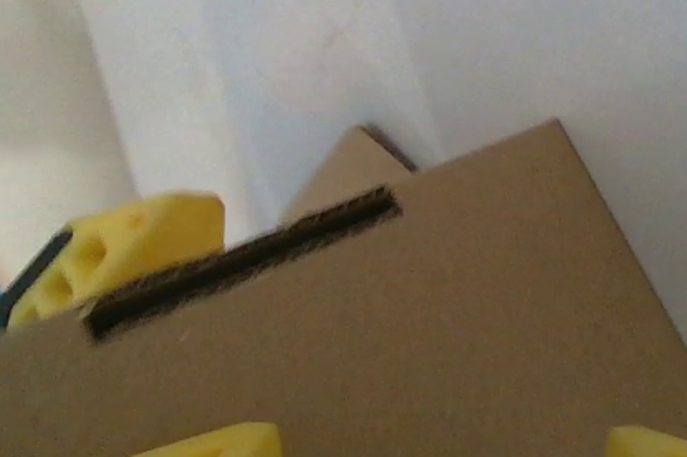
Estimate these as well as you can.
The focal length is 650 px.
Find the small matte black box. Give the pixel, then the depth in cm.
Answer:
I can't tell, because I don't see any small matte black box.
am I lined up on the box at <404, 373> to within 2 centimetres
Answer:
yep
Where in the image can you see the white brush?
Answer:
I can't tell, because I don't see any white brush.
